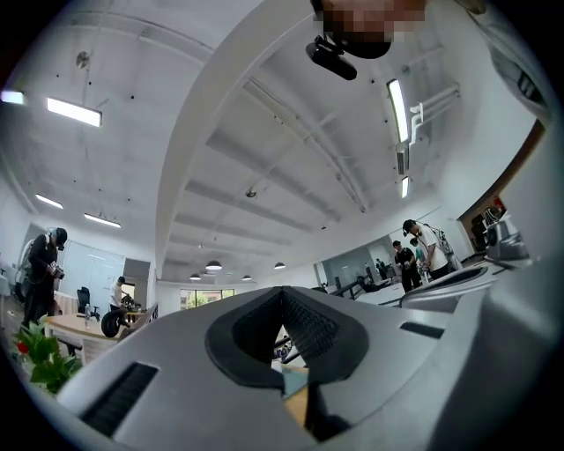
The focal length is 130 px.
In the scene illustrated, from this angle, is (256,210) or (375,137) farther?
(256,210)

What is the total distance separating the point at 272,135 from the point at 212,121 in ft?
3.535

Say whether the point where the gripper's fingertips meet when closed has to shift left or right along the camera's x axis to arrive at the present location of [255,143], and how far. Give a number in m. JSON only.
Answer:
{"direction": "left", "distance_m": 0.517}

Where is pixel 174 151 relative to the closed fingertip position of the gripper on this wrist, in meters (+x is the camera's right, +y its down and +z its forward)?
(-0.826, -0.608, 0.667)

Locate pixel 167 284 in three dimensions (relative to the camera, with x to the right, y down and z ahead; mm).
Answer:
(-6148, 3222, 5565)

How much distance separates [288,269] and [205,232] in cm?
465.4

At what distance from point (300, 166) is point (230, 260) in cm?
641.8

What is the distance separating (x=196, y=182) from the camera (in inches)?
113.20

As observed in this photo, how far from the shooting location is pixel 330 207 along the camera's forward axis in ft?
15.846

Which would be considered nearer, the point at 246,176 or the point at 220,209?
the point at 246,176

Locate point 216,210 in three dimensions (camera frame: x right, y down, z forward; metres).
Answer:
(-2.020, -0.452, 3.872)

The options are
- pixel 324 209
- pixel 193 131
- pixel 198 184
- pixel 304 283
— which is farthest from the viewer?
pixel 304 283

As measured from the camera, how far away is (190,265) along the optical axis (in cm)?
669.0

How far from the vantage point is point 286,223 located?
519.8 centimetres

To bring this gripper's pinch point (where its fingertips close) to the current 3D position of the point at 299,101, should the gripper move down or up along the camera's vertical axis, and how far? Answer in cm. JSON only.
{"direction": "up", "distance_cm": 189.8}

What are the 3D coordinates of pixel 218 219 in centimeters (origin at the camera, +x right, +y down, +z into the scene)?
(-215.0, -16.5, 426.0)

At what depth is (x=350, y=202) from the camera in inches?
184.79

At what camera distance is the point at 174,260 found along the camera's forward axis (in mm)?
5896

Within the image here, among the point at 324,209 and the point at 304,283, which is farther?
the point at 304,283

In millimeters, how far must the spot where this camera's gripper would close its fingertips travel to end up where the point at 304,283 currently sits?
7086

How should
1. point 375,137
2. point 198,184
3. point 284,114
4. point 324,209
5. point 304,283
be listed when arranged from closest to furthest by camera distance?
point 284,114 < point 375,137 < point 198,184 < point 324,209 < point 304,283

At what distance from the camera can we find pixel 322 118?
1854 millimetres

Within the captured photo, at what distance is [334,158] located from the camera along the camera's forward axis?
2.561 meters

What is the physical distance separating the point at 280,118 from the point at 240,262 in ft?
24.874

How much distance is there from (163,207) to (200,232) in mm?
3889

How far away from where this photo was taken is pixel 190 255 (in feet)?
19.464

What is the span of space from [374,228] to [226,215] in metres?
5.466
